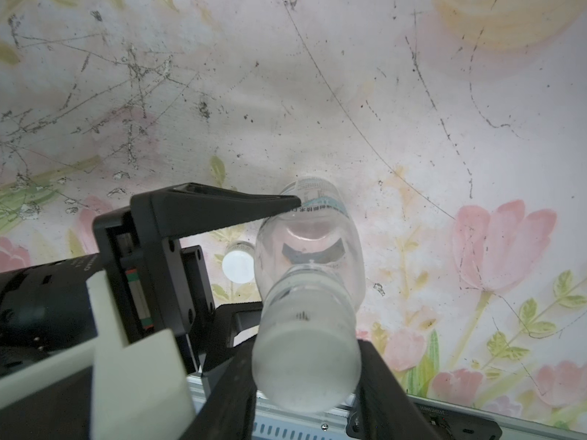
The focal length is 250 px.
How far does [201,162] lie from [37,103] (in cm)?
16.1

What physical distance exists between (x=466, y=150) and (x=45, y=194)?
434mm

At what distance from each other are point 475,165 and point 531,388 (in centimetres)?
29.6

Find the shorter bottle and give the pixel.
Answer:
[307, 262]

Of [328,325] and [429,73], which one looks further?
[429,73]

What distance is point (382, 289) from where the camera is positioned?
28.0 centimetres

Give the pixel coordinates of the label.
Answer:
(322, 204)

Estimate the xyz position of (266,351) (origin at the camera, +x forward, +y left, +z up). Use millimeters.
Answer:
(84, 9, -41)

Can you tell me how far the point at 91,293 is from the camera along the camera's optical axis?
0.106m

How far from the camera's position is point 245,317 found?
192 millimetres

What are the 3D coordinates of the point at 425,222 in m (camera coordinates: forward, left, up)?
(0.251, -0.138, -0.002)

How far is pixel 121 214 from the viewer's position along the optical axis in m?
0.121

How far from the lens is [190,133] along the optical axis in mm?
242

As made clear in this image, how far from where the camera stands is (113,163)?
25.8cm

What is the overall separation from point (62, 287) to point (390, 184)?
0.822 feet

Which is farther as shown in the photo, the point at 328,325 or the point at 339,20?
the point at 339,20

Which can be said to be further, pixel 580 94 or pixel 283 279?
pixel 580 94

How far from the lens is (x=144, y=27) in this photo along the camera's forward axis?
216mm

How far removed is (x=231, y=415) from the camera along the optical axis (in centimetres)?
7.1
